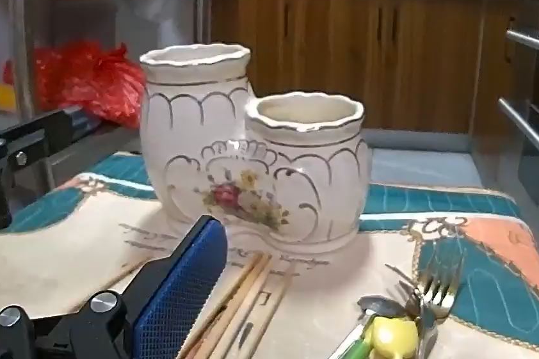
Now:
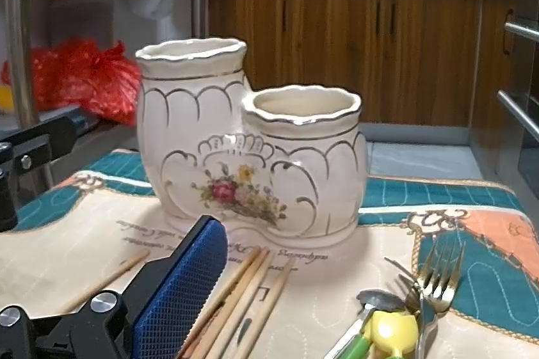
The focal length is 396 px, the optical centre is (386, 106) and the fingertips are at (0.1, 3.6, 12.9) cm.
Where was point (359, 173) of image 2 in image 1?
[361, 180]
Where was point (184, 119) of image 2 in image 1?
[188, 125]
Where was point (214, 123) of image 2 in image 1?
[217, 129]
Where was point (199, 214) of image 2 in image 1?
[200, 215]
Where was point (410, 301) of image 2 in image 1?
[411, 307]
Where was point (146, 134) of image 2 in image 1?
[150, 138]
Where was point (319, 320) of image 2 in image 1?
[320, 325]
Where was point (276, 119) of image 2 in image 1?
[280, 126]
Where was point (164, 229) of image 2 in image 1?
[166, 233]
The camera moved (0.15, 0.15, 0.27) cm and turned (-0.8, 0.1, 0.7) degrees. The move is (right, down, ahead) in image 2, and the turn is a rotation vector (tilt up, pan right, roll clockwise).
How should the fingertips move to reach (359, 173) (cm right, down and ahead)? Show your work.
Match in image 1: (361, 180)
Lens distortion: small
Without the rotation = (361, 180) rotated by (0.8, -0.1, -0.7) degrees = (361, 175)
Shift in x = 361 − 359 = 2 px, too small to triangulate
Depth by eye ≈ 26.1 cm
Right of the camera = (x − centre x) × depth / focal length = (359 − 386) × 26.1 / 396 = -1.8 cm
Down from the camera = (y − centre y) × depth / focal length = (173 − 106) × 26.1 / 396 = 4.4 cm
Offset = (right, down, depth) − fingertips = (-1.8, 4.4, 26.1) − (0.1, 3.6, 12.9) = (-1.9, 0.8, 13.2) cm
Between the fingers? no
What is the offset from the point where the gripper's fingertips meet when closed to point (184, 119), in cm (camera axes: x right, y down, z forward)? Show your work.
Match in image 1: (188, 125)
Lens distortion: too large to triangulate
Depth by eye ≈ 22.9 cm
Right of the camera ≈ -12.9 cm
Down from the camera ≈ 0.8 cm
Offset = (right, down, depth) − fingertips = (-12.9, 0.8, 22.9) − (0.1, 3.6, 12.9) = (-13.0, -2.8, 10.0) cm
Between the fingers? no
